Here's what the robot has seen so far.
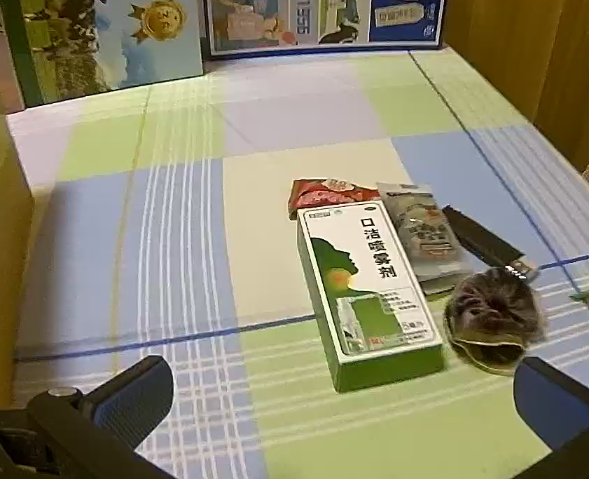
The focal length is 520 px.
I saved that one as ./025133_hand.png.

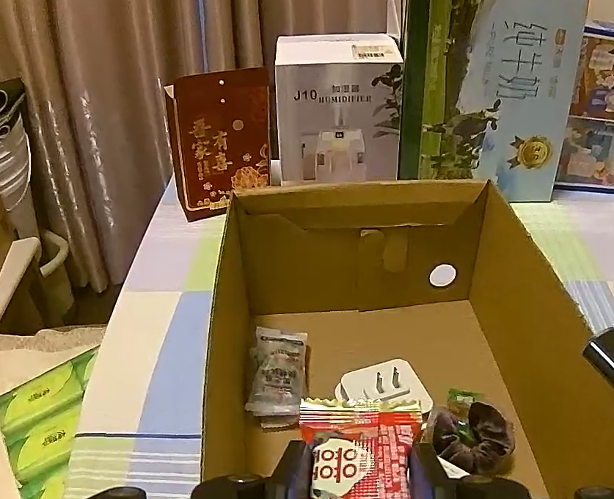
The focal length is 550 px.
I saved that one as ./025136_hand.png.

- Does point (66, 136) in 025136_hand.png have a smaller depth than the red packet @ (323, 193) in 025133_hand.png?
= No.
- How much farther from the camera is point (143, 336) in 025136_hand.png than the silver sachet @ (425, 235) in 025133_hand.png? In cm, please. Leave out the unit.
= 16.4
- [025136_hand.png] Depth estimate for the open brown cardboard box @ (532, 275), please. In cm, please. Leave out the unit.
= 35.7
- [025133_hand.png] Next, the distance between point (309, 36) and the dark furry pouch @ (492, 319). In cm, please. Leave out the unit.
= 42.0
